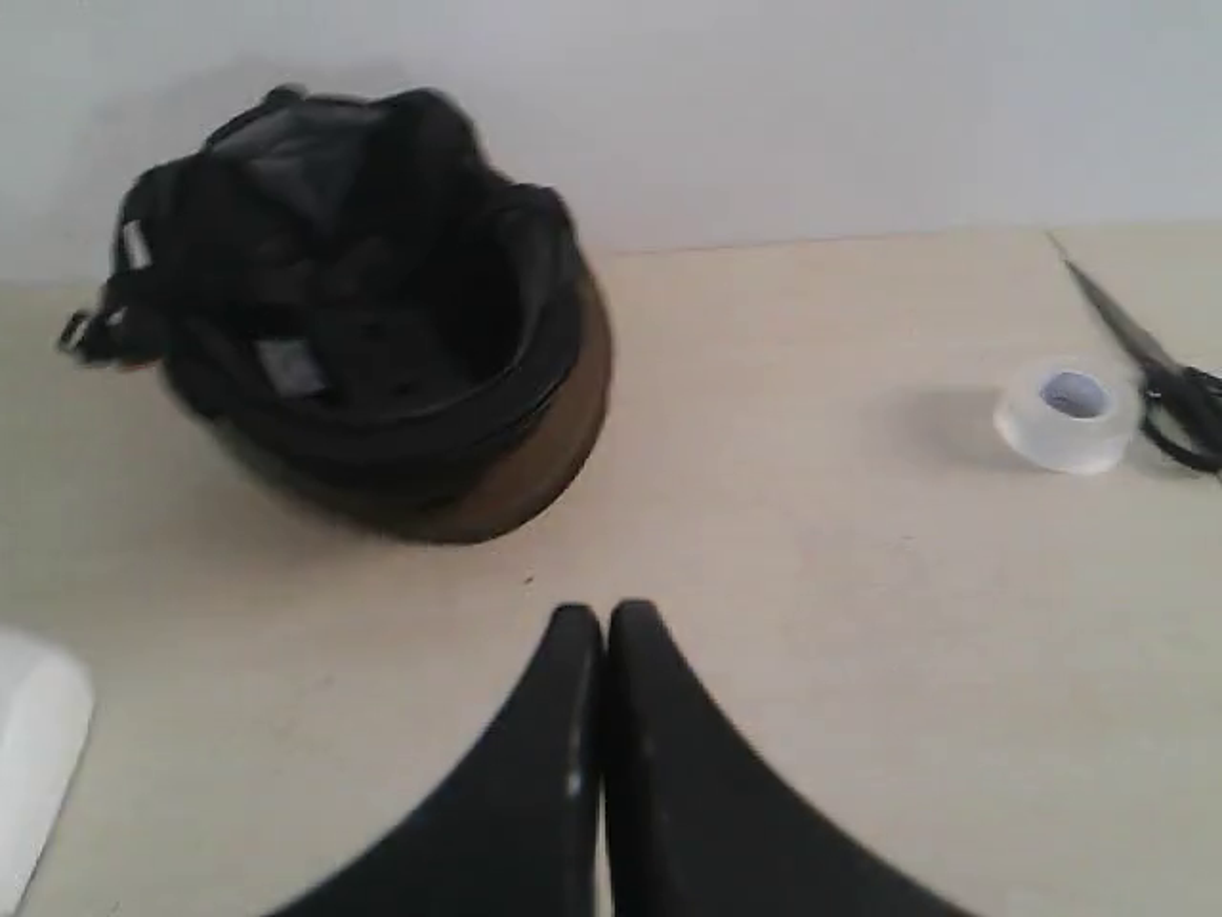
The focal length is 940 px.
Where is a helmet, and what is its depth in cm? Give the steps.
Location: (365, 316)
Opposite edges: (262, 477), (475, 137)
Size in the image = √((475 - 262)² + (477 - 137)²) = 401 px
Physical size ≈ 23.0 cm
Depth = focal length × physical size / size in the image = 940 × 23.0 / 401 = 53.9 cm
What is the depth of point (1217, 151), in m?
0.70
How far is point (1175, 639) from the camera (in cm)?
47.4
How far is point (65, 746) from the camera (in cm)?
43.7
